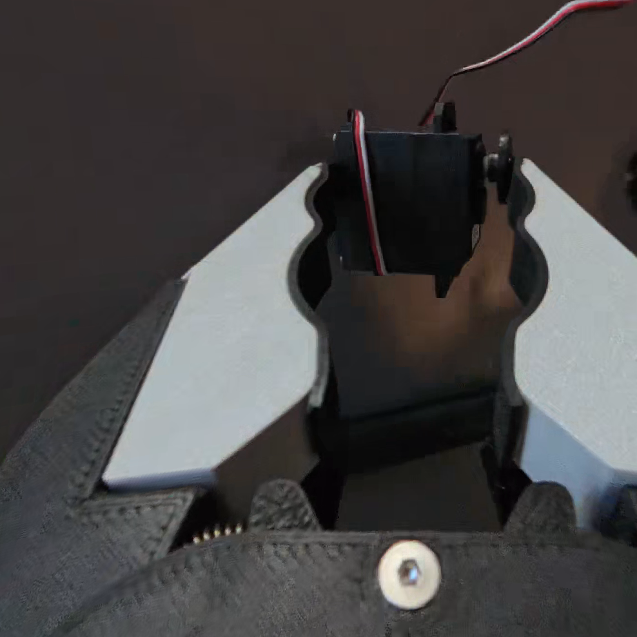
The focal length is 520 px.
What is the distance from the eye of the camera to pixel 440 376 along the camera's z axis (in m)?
0.197

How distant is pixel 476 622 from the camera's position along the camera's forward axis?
51 millimetres

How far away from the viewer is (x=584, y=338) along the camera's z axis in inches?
2.98

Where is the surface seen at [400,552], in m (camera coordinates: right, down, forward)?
(0.009, 0.023, 0.058)

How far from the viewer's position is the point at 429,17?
0.169 meters

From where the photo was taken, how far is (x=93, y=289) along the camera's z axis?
14.1cm

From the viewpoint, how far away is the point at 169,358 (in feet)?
0.285

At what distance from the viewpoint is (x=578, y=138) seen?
0.706ft

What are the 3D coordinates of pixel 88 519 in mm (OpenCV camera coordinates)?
(-24, 21, 71)

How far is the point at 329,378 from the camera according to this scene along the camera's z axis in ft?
0.266

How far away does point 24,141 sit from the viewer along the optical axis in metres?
0.129

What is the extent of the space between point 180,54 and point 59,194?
0.153 feet

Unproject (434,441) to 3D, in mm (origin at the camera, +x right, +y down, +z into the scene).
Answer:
(42, 39, 184)
